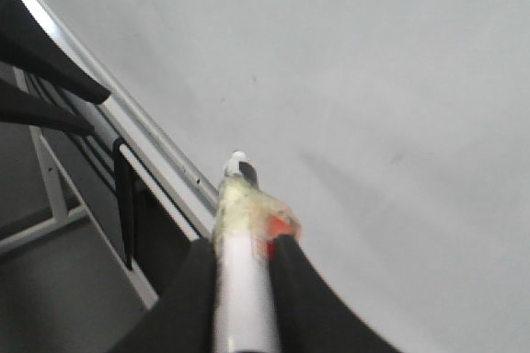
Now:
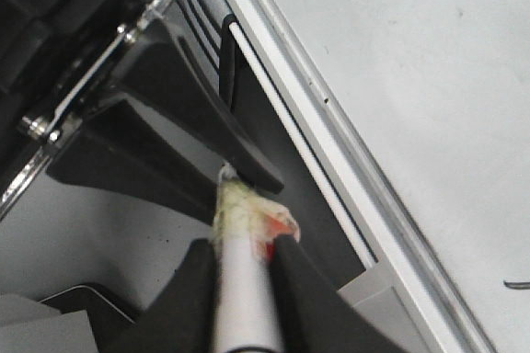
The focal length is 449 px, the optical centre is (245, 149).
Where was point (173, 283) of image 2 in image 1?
on the gripper
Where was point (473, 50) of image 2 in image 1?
[268, 102]
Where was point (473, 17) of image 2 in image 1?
[261, 79]
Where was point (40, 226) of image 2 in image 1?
out of view
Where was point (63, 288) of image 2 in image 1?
out of view
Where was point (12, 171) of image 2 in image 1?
moved
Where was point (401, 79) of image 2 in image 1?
[238, 140]
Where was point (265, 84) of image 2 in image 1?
[155, 189]
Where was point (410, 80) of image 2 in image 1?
[243, 139]
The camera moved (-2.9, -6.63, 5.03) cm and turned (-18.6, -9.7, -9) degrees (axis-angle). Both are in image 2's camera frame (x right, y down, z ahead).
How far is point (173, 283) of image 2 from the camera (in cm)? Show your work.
In image 1: it moves with the camera, so can't triangulate
Depth by eye ~ 8.8 cm
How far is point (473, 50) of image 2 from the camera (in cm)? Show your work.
In image 1: (268, 102)
Lens distortion: small
Corrected for the turn = (268, 102) rotated by (18.6, 9.7, 9) degrees = (372, -48)
Shift in x = 372 - 473 = -101 px
Pixels from centre = 372 - 245 = 127 px
Depth = (focal length * move right - pixels from centre * move ahead) / shift = (449 * (-2.9) - 127 * 5.03) / (-101) = (-1302.1 - 638.81) / (-101) = -1940.91 / (-101) = 19.2 cm
